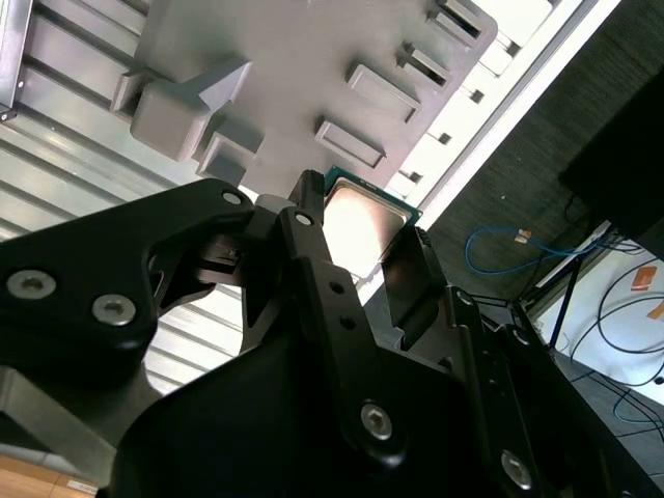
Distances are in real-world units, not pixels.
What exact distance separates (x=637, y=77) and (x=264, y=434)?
139.6cm

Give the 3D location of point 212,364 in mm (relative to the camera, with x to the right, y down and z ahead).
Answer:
(-137, 137, 473)

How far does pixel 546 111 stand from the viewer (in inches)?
44.59

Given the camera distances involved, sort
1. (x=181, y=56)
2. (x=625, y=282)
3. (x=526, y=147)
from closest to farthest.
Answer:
(x=181, y=56)
(x=526, y=147)
(x=625, y=282)

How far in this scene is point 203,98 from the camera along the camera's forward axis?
0.695 feet

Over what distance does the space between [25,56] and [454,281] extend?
135.3 centimetres

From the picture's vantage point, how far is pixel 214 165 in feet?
1.049

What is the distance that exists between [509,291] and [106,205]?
139.4 cm

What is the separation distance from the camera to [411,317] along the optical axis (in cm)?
13.3

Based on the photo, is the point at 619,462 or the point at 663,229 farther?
the point at 663,229

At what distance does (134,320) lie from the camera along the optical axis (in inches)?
2.54

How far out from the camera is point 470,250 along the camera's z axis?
1.381 m

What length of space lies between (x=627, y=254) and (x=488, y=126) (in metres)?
1.177

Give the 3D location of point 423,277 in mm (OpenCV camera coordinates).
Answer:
(29, 10, 130)

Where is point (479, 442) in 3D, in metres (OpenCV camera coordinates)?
(0.026, 0.034, 0.071)

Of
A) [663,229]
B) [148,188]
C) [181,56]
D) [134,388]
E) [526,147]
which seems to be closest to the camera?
[134,388]

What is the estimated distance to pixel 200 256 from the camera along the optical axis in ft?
0.347

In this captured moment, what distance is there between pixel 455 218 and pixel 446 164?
1.018 m

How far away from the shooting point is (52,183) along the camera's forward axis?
35.9 cm

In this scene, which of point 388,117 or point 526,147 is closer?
point 388,117

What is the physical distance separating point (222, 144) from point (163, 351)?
0.261 metres

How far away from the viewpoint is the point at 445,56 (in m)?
0.296

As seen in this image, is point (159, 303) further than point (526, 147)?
No
